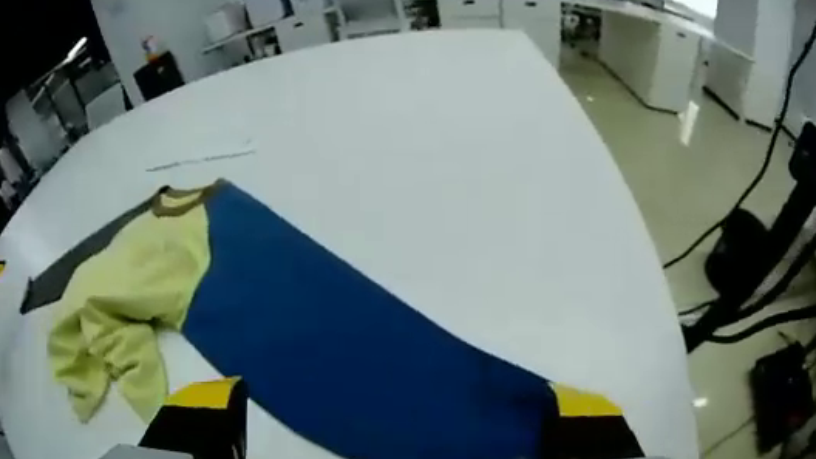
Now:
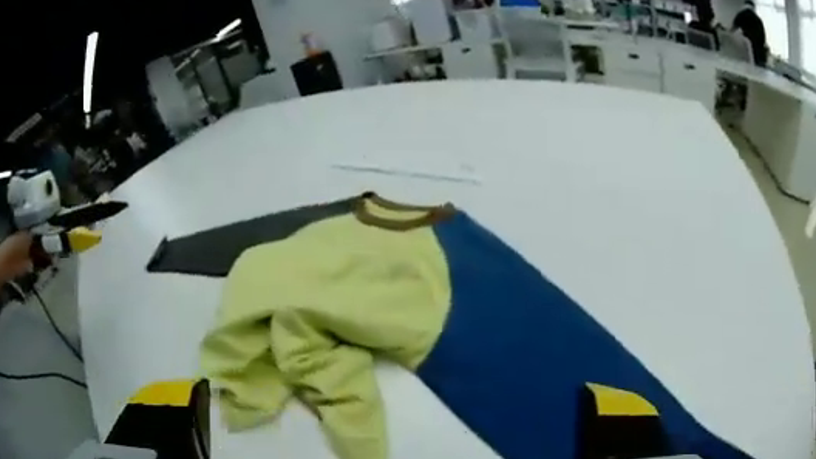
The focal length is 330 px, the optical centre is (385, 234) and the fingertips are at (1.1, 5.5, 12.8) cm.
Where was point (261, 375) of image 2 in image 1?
[90, 367]
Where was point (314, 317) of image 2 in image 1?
[104, 304]
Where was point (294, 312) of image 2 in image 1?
[88, 303]
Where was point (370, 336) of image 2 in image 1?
[144, 308]
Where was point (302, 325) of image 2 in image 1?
[96, 312]
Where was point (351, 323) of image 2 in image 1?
[130, 302]
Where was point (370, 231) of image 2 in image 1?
[160, 221]
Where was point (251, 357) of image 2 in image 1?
[77, 352]
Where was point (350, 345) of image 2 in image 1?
[136, 322]
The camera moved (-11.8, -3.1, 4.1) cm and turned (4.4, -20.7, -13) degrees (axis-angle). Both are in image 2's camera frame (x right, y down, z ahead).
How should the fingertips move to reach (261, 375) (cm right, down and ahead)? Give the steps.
Match in image 1: (90, 367)
Lens distortion: large, but it has little effect on this depth
With the camera's turn undone = (90, 367) rotated by (-4.4, 20.7, 13) degrees = (234, 320)
Shift in y = 320 - 375 = -55 px
Pixels from centre = 320 - 234 = 86 px
Depth = (focal length × move down - pixels from centre × move ahead) / shift = (330 × (-3.1) - 86 × 4.1) / (-55) = (-1023 - 352.6) / (-55) = -1375.6 / (-55) = 25.0 cm
Right of the camera ≈ -10.6 cm
Down from the camera ≈ 12.1 cm
Offset = (right, down, depth) - fingertips = (-10.6, 12.1, 25.0) - (1.1, 5.5, 12.8) = (-11.7, 6.6, 12.2) cm
Between the fingers? no
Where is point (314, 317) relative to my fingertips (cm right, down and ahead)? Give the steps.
Match in image 1: (104, 304)
Lens distortion: too large to triangulate
Estimated depth ≈ 24.4 cm
Right of the camera ≈ -5.4 cm
Down from the camera ≈ 6.4 cm
Offset = (right, down, depth) - fingertips = (-5.4, 6.4, 24.4) - (1.1, 5.5, 12.8) = (-6.5, 0.9, 11.6) cm
Between the fingers? no
